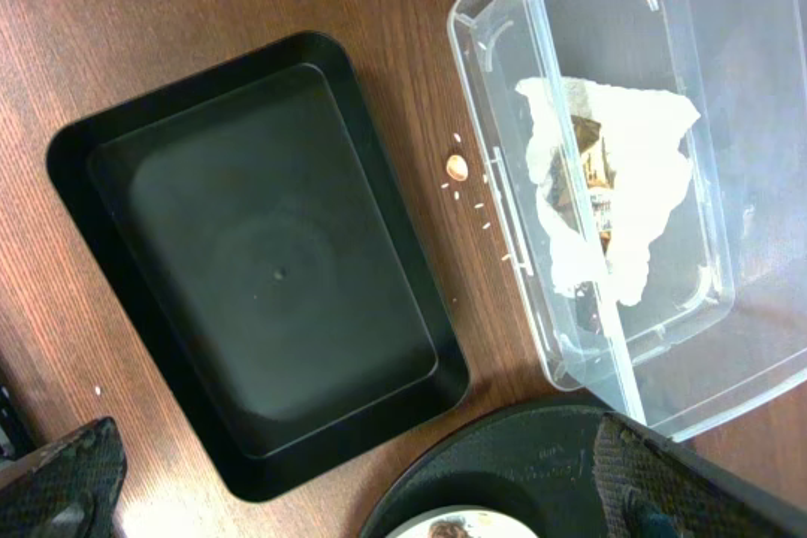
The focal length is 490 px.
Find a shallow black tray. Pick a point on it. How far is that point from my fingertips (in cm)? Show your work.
Where the fingertips would meet: at (358, 442), depth ≈ 9.5 cm
Shallow black tray: at (223, 180), depth ≈ 32.8 cm
Forward = object depth − fingertip depth = 32.8 − 9.5 = 23.3 cm
Right of the fingertips ≈ -9.4 cm
Down from the fingertips ≈ -9.5 cm
Distance = √(forward² + right² + down²) = √(23.3² + (-9.4)² + (-9.5)²) = 26.9 cm
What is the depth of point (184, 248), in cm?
33.1
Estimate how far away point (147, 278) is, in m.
0.329
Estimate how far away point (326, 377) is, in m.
0.369
